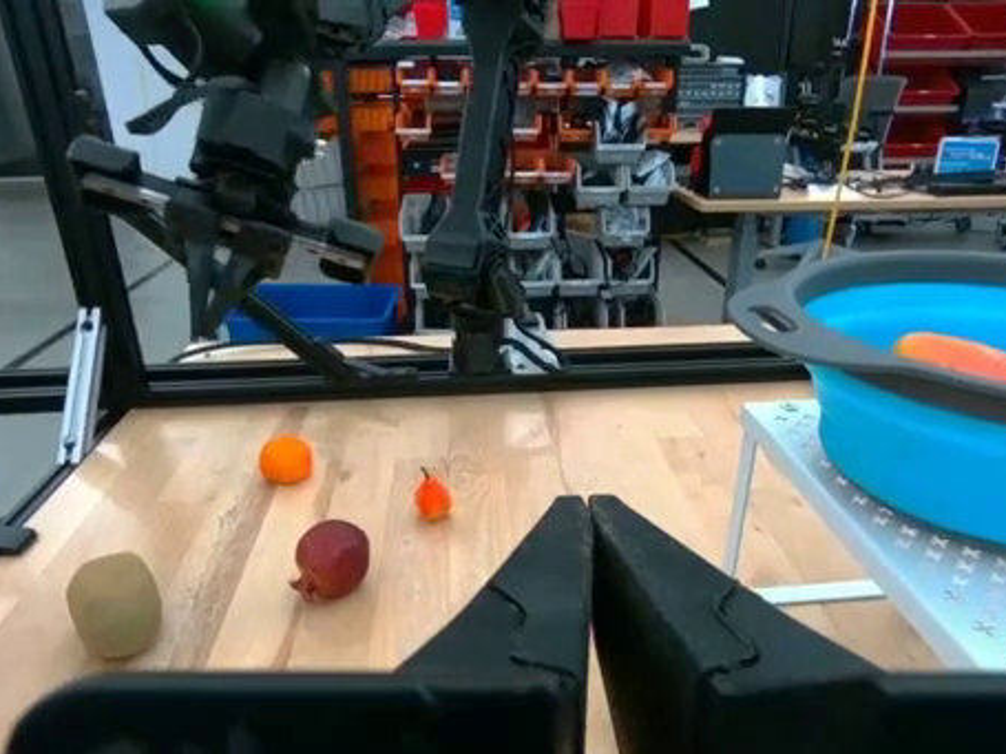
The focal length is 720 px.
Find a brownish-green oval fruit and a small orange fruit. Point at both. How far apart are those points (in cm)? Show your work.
Brownish-green oval fruit: pixel (113, 589), depth ≈ 41.0 cm
Small orange fruit: pixel (284, 456), depth ≈ 58.8 cm
Offset in the image plane ≈ 7.5 cm
Depth offset = 58.8 − 41.0 = 17.8 cm
Distance = √(offset in the image plane² + depth offset²) = √(7.5² + 17.8²) = 19.3 cm
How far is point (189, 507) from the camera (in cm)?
56.5
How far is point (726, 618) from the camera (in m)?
0.07
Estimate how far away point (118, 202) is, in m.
0.44
